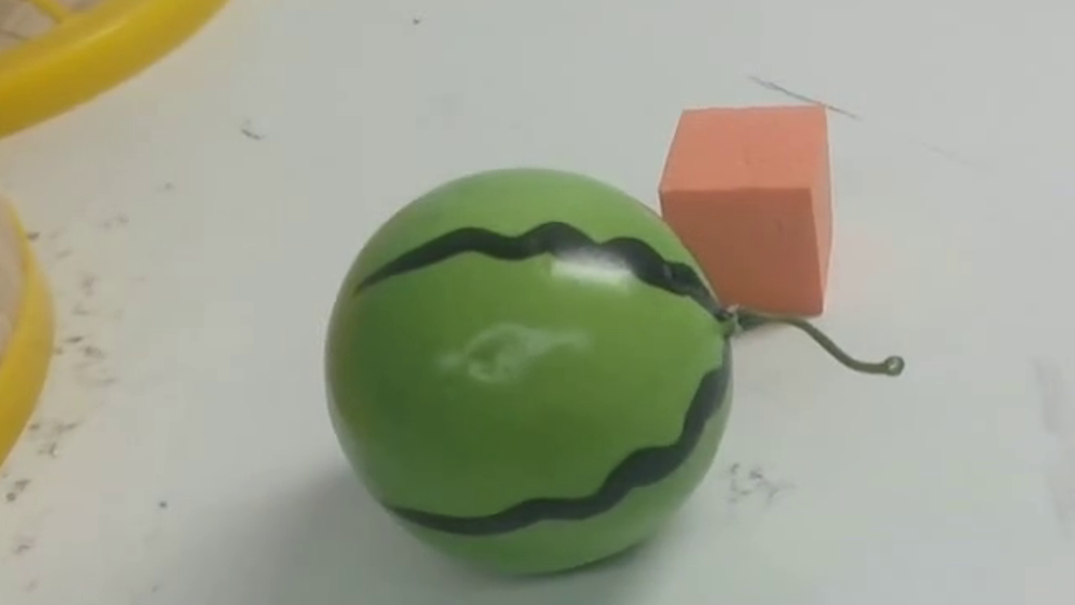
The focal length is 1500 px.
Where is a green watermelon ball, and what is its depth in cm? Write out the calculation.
Pixel: (529, 332)
Opposite edges: (529, 169), (529, 572)
Span in the image = 572 - 169 = 403 px
Physical span ≈ 7.4 cm
Depth = focal length × physical span / span in the image = 1500 × 7.4 / 403 = 27.5 cm
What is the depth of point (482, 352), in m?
0.252
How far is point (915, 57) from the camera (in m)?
0.432
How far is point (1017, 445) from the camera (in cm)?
31.2
